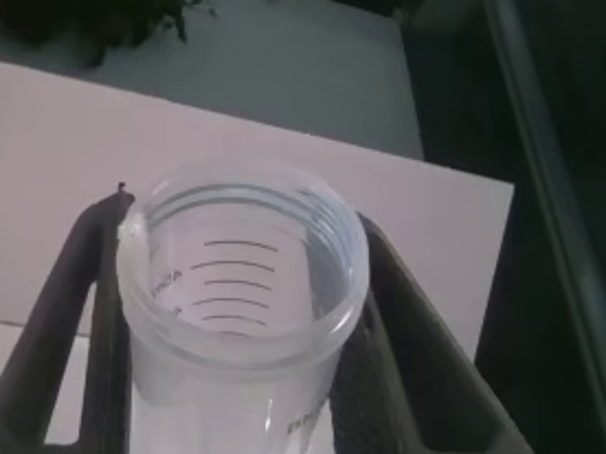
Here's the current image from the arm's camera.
nearer item, the tube located at (x=238, y=347) vs point (x=600, y=198) - The tube located at (x=238, y=347)
further back: point (x=16, y=174) or point (x=62, y=66) - Point (x=62, y=66)
point (x=576, y=384) camera depth - 354 cm
